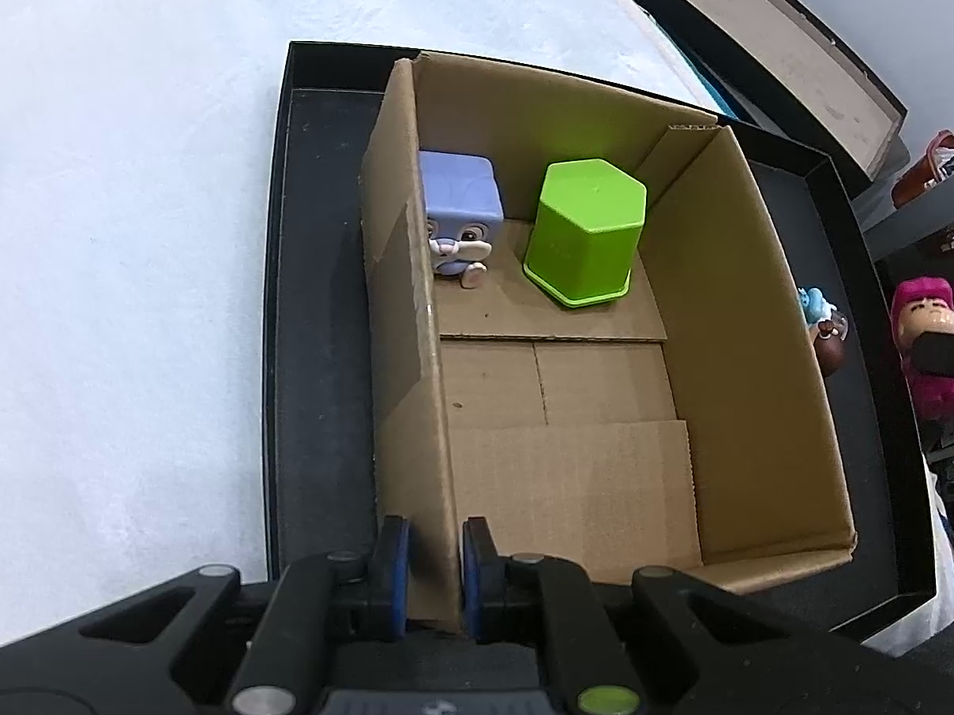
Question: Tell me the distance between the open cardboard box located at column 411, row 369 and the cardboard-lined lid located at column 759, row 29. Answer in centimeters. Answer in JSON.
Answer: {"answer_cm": 72.3}

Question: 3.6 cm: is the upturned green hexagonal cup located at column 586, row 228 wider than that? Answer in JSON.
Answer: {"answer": true}

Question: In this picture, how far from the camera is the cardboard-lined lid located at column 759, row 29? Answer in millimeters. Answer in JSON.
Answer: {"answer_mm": 558}

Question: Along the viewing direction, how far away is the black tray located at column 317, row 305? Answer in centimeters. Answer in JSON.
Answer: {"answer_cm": 25.9}

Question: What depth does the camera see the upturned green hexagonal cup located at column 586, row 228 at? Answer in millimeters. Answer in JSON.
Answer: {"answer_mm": 235}

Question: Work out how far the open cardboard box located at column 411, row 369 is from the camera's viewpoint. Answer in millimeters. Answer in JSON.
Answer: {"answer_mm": 166}

